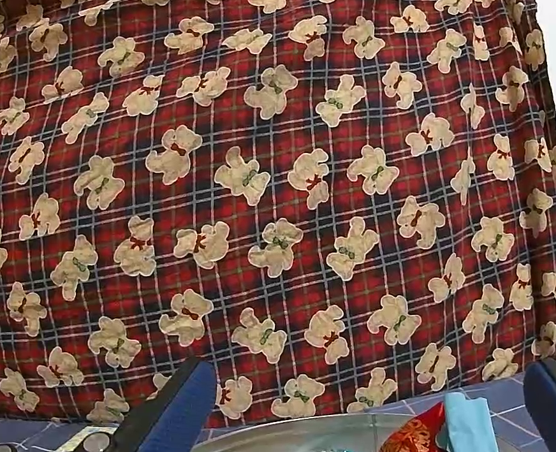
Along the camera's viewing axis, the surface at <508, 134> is 22.1 in out.
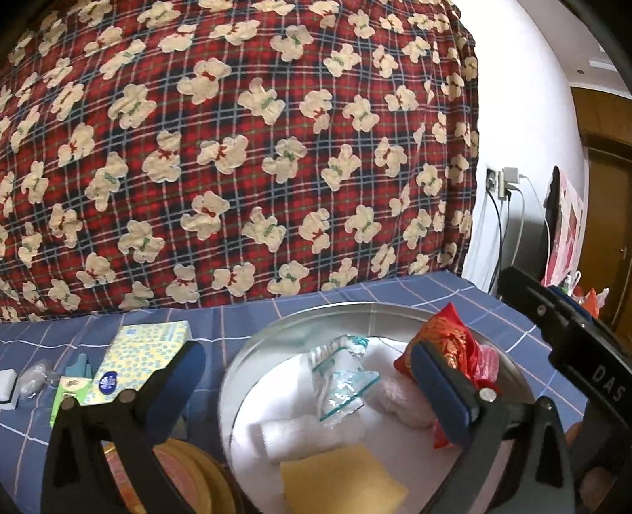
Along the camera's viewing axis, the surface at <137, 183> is 10.8 in out.
